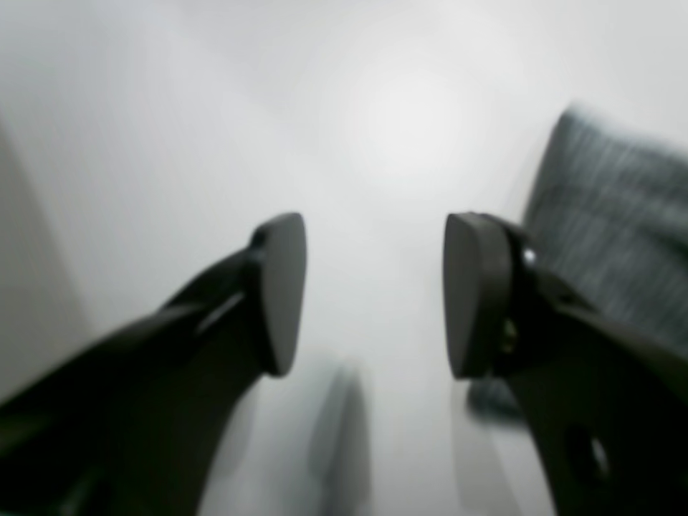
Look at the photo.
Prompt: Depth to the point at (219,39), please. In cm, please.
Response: It's roughly 19.0 cm from the lens.

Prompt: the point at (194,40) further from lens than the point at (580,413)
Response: yes

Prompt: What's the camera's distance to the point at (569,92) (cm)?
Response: I'd estimate 20.3 cm.

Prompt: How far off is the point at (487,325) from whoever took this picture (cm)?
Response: 8.2 cm, roughly.

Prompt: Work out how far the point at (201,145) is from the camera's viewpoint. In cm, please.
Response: The point at (201,145) sits about 18.4 cm away.

